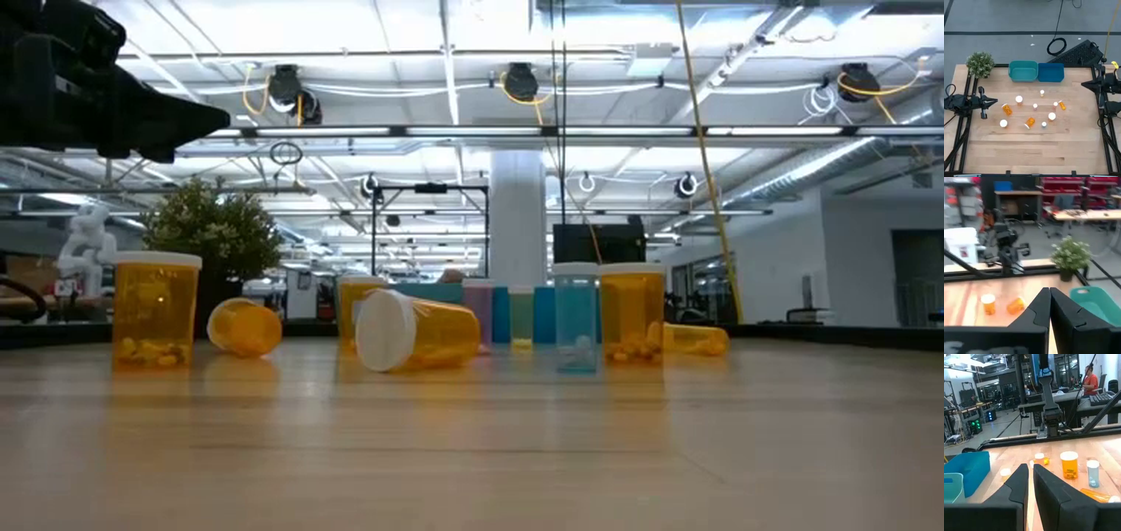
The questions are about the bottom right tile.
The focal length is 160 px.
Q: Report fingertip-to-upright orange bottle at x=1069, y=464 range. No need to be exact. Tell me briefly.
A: About 33 cm straight-line.
